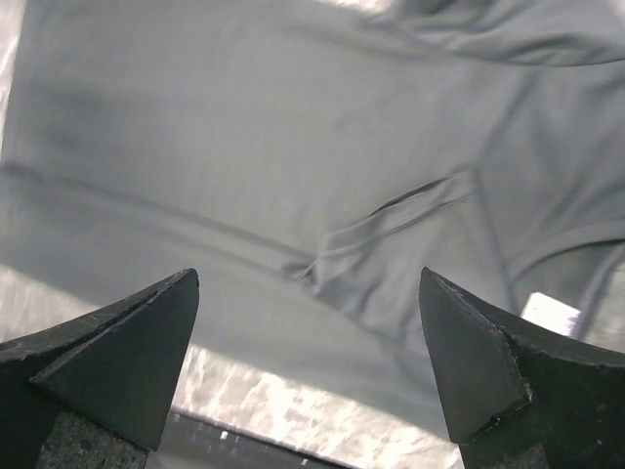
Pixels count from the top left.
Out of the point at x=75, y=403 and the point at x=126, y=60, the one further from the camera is the point at x=126, y=60.
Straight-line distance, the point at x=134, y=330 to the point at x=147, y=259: 0.299 meters.
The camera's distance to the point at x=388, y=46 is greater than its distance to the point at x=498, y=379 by 0.223 meters.
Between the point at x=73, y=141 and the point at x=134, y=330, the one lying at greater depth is the point at x=73, y=141.
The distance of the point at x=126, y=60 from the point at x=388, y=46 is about 0.256 meters.
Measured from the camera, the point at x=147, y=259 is 0.373 meters away.
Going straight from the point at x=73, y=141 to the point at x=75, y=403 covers 0.402 meters.
